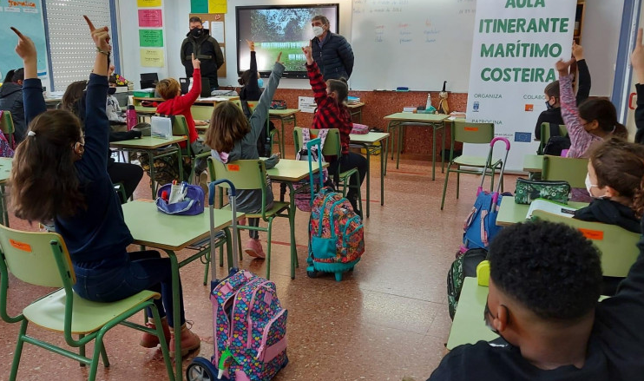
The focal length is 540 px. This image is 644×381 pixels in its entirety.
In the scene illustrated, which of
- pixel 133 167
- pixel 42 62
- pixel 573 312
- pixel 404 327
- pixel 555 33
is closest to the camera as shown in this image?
pixel 573 312

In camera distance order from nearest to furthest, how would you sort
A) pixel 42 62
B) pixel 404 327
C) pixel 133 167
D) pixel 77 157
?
pixel 77 157 < pixel 404 327 < pixel 133 167 < pixel 42 62

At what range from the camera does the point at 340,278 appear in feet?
11.1

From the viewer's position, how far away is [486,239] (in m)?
2.63

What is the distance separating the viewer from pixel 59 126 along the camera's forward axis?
1.84 metres

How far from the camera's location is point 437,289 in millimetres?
3298

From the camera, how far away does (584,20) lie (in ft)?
20.9

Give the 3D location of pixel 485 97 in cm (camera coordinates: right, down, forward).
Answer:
(183, -104, 610)

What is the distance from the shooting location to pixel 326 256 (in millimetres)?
3311

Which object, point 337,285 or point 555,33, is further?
point 555,33

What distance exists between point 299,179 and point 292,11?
5152 mm

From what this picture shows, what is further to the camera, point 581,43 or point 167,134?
point 581,43

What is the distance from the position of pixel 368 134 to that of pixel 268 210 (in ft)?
6.18

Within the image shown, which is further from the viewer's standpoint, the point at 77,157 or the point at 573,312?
the point at 77,157

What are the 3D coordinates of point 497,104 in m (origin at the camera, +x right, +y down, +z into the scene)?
(1.95, -0.96, 6.08)

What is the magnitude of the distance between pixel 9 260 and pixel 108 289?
35cm

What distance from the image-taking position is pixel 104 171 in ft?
6.58

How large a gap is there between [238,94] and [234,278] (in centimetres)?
576

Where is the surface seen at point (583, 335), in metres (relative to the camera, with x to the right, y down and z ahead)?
(0.42, 0.23, 0.89)

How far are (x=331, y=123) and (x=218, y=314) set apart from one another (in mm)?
2323

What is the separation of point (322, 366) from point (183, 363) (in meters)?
0.63

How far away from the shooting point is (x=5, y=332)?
2690mm

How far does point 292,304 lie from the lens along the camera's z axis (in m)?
3.07
